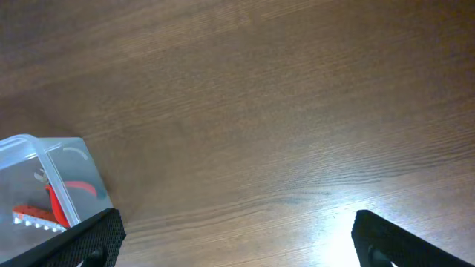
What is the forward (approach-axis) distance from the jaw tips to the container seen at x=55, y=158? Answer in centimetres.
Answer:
Approx. 17.1 cm.
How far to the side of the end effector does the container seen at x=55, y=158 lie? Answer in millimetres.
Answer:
214 mm left.
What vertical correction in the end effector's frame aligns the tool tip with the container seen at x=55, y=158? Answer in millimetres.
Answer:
74 mm down.
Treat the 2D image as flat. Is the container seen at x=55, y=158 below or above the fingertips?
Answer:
Above.
